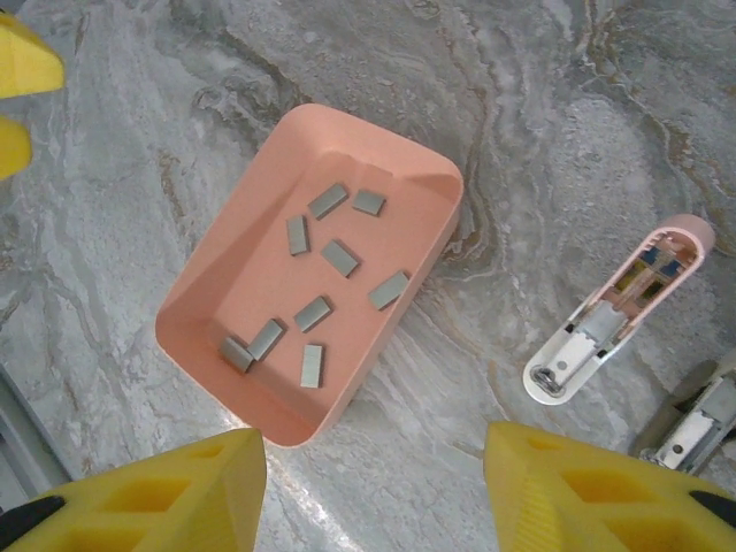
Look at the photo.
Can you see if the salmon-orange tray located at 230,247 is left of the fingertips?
Yes.
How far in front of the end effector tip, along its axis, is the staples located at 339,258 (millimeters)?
Around 200 millimetres forward.
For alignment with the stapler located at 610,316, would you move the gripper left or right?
My answer: right.
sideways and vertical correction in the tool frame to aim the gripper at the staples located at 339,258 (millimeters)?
The alignment correction needed for the staples located at 339,258 in the gripper's own frame is 20 millimetres to the left and 42 millimetres down.
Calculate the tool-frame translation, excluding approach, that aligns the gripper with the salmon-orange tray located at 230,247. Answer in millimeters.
It's 93 millimetres to the left and 39 millimetres down in the gripper's frame.
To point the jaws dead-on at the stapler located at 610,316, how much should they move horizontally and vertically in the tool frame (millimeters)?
To center the stapler located at 610,316 on the tool axis, the gripper moves 119 millimetres to the right and 41 millimetres down.
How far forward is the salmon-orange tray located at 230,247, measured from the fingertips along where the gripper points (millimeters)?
That'd be 210 millimetres.
